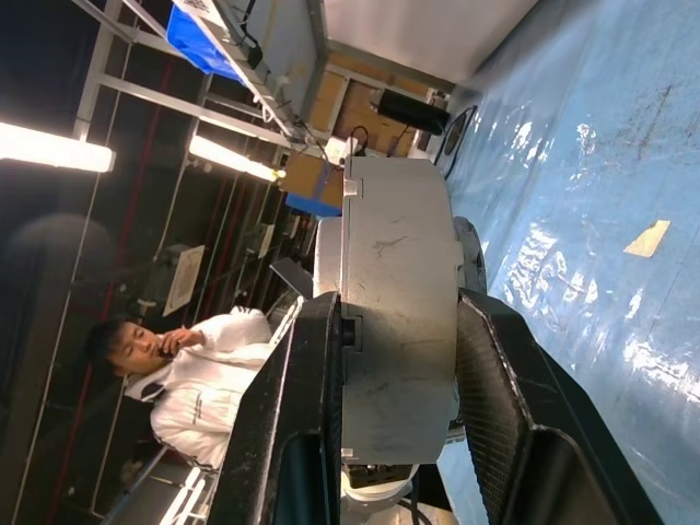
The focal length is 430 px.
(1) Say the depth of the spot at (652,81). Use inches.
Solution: Around 12.7 inches
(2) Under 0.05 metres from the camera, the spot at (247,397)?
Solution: No
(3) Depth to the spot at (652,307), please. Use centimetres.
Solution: Around 24.6 centimetres
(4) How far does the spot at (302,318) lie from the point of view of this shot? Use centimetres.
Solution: Around 8.0 centimetres
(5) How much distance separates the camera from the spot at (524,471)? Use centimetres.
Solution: Around 6.4 centimetres
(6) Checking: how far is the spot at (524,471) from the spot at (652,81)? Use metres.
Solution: Around 0.372 metres
